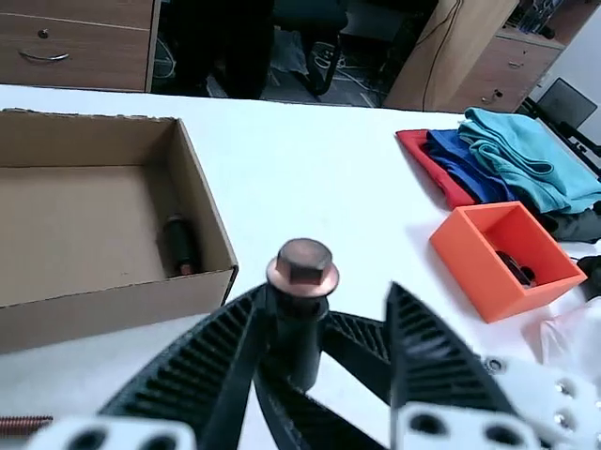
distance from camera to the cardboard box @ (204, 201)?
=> About 304 millimetres
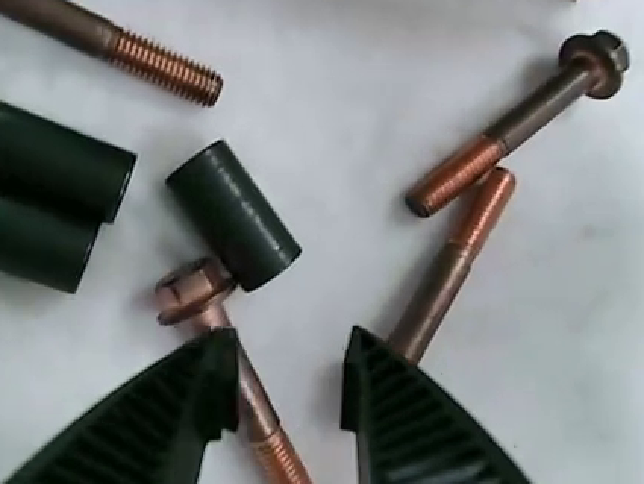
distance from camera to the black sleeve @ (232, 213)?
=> About 162 millimetres
